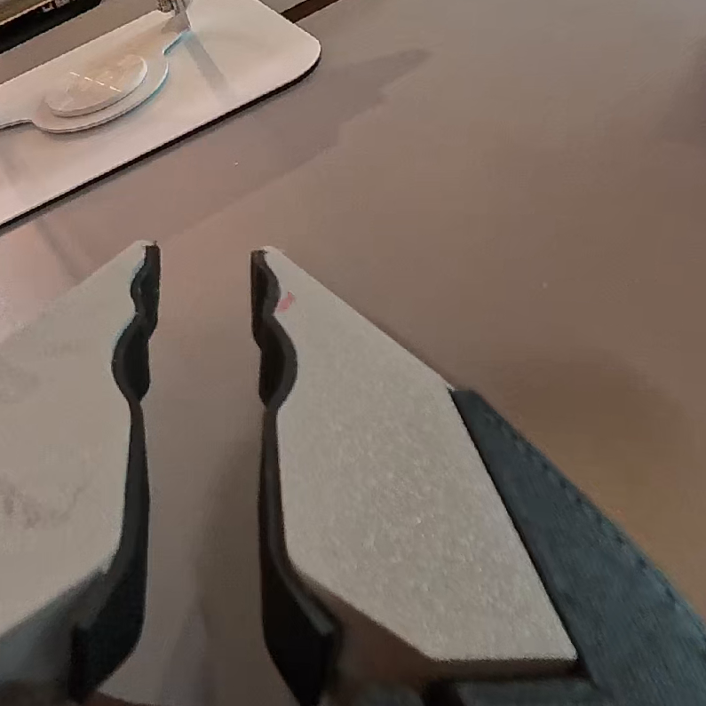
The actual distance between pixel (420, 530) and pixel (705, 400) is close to 15cm.
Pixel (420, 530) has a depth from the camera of 8cm.
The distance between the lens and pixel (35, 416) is 8cm.
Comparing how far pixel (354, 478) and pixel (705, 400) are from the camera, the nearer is pixel (354, 478).
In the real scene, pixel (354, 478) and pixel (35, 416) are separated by 4cm, point to point.
